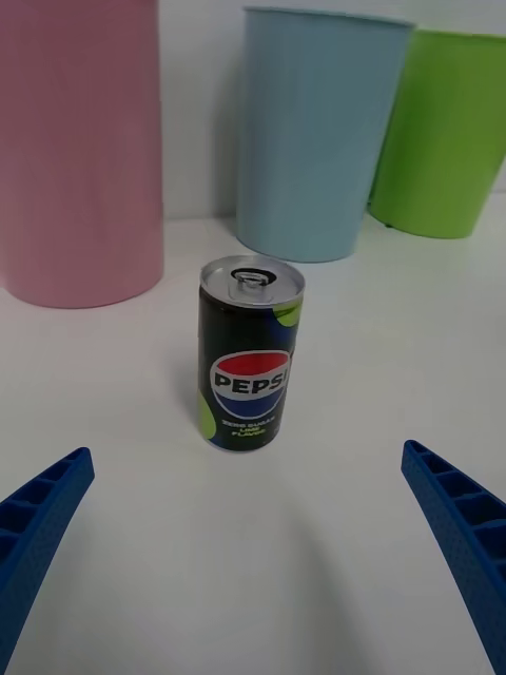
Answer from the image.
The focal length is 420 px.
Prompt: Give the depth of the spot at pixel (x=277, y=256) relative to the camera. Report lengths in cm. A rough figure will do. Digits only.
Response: 46

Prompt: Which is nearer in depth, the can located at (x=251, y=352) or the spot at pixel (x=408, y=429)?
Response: can located at (x=251, y=352)

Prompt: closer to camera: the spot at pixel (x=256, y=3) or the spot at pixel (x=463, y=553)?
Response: spot at pixel (x=463, y=553)

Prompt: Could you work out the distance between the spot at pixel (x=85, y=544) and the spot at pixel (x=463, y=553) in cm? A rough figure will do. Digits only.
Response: 16

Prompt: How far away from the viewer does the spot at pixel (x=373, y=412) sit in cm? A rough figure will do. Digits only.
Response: 27

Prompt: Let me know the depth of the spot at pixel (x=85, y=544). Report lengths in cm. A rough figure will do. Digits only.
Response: 19

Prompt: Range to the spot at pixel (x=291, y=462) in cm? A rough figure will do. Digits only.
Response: 24

